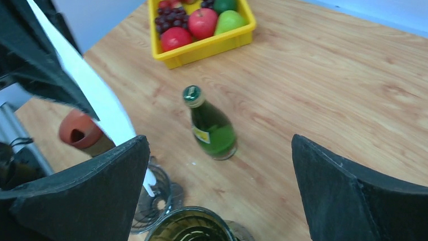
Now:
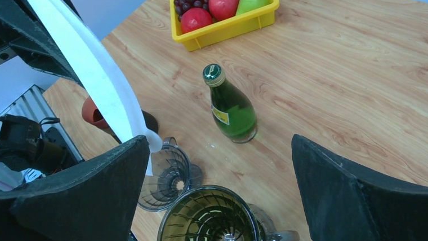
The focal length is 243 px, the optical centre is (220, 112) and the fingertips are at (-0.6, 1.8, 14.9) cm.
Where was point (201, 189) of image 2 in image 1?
[182, 210]
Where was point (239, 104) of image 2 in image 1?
[219, 123]
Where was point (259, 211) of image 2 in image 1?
[241, 229]
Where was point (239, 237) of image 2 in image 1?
out of view
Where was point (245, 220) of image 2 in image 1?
[225, 239]
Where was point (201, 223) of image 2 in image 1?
out of view
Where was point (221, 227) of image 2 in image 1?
out of view
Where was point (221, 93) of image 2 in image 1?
[200, 114]
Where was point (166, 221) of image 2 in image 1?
out of view
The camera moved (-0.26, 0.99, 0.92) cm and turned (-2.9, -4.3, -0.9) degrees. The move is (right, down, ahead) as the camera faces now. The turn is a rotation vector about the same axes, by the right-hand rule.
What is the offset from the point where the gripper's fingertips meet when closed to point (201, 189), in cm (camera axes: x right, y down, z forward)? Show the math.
In image 1: (182, 210)
Lens distortion: small
With the camera's turn undone = (182, 210) rotated by (2.9, 4.3, 0.9) degrees = (200, 195)
Shift in y = 195 - 189 = 6 px, too small to triangulate
Depth ≈ 25.7 cm
Right of the camera = (x - centre x) · depth / focal length = (201 - 220) · 25.7 / 243 = -2.0 cm
Down from the camera = (y - centre y) · depth / focal length = (189 - 112) · 25.7 / 243 = 8.1 cm
From the fingertips = (right, down, depth) - fingertips = (-2.0, 8.1, 25.7) - (-0.6, 1.8, 14.9) = (-1.4, 6.3, 10.8) cm
If I closed now, would that point be between the fingertips? no
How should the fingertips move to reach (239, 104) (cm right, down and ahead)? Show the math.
In image 1: (219, 123)
Lens distortion: small
With the camera's turn undone = (219, 123) rotated by (2.9, 4.3, 0.9) degrees = (237, 111)
Shift in y = 111 - 104 = 7 px, too small to triangulate
Depth ≈ 35.8 cm
Right of the camera = (x - centre x) · depth / focal length = (239 - 220) · 35.8 / 243 = 2.8 cm
Down from the camera = (y - centre y) · depth / focal length = (104 - 112) · 35.8 / 243 = -1.2 cm
From the fingertips = (right, down, depth) - fingertips = (2.8, -1.2, 35.8) - (-0.6, 1.8, 14.9) = (3.4, -3.0, 20.9) cm
If I closed now, would that point be between the fingertips? no
